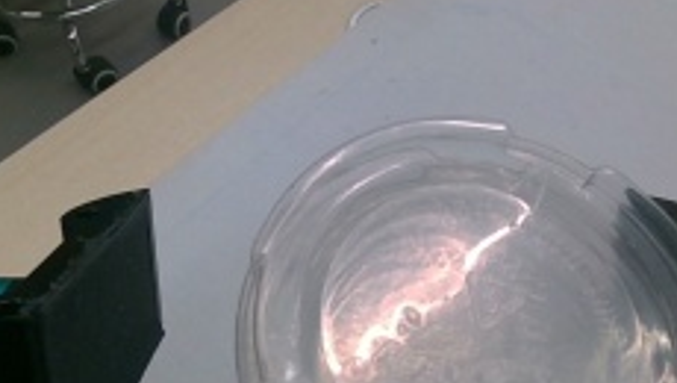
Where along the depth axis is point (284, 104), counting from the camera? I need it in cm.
Approx. 31 centimetres.
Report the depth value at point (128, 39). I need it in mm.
Approx. 1198 millimetres.
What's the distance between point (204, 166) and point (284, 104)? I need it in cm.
Approx. 5 centimetres.
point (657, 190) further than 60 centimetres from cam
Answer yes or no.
No.
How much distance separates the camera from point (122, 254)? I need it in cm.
Approx. 9 centimetres.
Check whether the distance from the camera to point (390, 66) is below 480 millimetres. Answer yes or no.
Yes.
